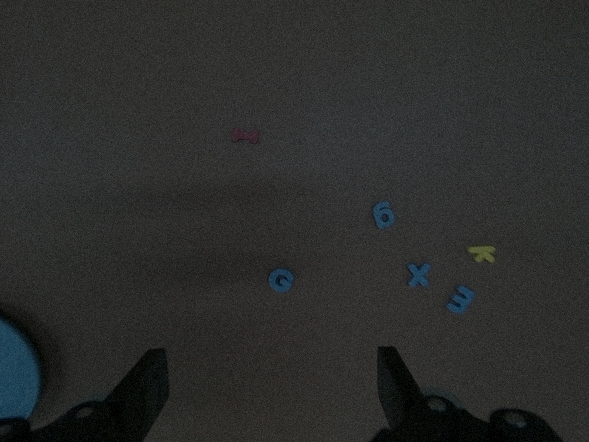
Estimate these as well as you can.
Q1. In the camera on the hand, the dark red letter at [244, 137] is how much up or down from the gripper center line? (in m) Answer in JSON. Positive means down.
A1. {"down_m": -0.132}

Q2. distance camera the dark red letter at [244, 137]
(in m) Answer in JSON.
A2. {"value_m": 0.446}

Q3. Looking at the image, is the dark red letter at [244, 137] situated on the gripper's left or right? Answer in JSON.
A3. {"value": "left"}

